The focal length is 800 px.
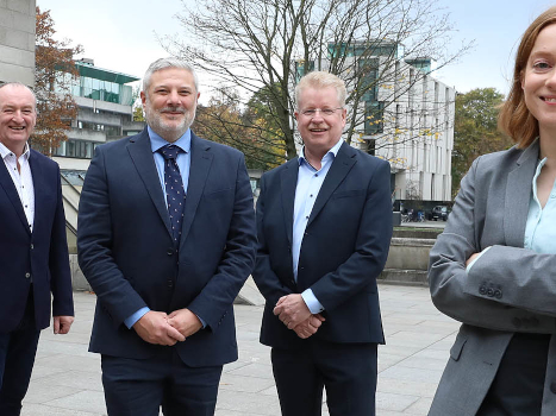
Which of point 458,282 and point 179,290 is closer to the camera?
point 458,282

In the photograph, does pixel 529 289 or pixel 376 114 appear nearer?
pixel 529 289

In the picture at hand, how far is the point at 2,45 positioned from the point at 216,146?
14.6 m

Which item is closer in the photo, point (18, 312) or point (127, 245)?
point (127, 245)

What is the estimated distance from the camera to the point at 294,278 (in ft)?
12.9

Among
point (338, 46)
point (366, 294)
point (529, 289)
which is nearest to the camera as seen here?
point (529, 289)

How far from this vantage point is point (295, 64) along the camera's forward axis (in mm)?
22154

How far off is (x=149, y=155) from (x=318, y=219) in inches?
35.8

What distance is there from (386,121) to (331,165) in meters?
19.1

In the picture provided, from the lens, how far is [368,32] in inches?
863

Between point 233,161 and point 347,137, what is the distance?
1919cm

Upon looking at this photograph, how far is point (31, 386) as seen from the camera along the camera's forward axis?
662 cm

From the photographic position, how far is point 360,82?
864 inches

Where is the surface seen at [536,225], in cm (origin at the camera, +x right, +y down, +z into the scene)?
(70, 5, 213)

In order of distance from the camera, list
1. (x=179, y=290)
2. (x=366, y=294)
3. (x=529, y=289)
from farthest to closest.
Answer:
1. (x=366, y=294)
2. (x=179, y=290)
3. (x=529, y=289)

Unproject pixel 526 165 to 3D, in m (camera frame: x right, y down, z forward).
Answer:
(0.70, -0.12, 2.22)

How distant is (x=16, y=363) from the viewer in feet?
15.1

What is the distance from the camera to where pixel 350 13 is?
21625 mm

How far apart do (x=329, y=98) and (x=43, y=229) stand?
1887mm

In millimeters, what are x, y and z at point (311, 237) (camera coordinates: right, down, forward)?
(162, 142, 3879)

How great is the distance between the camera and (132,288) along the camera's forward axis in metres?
3.30

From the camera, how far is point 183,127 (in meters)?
3.51

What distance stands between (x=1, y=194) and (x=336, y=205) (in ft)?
6.34
